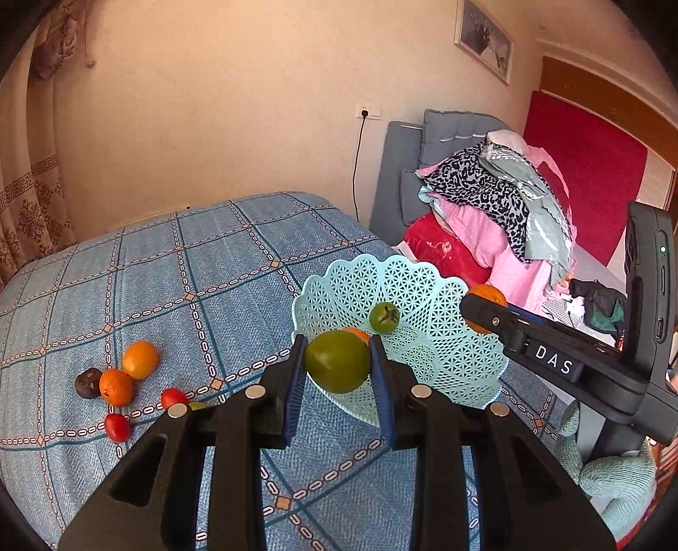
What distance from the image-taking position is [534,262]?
2.949 ft

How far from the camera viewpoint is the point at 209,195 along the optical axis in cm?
103.2

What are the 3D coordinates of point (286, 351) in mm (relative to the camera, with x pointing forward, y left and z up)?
(260, 51, -76)

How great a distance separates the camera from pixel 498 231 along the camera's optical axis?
1016 millimetres

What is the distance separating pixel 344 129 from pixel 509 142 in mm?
1331

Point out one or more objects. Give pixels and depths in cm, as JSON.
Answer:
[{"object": "small green tomato", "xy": [383, 317], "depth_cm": 26.1}, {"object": "green fruit", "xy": [337, 361], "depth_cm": 10.2}]

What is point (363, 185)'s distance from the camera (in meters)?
1.522

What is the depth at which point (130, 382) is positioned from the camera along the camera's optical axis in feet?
0.577

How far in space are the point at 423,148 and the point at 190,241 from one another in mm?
1439

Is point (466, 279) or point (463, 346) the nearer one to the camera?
point (463, 346)

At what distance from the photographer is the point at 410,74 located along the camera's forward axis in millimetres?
1176

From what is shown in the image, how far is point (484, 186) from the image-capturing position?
1.139 meters

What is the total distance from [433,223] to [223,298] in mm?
1311

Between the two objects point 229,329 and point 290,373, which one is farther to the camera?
point 229,329

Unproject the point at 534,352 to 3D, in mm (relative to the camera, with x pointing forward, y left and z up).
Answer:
(89, -90, -33)

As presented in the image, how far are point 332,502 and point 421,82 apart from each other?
1867mm

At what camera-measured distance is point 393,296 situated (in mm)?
310

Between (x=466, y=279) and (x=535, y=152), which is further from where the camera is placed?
(x=535, y=152)
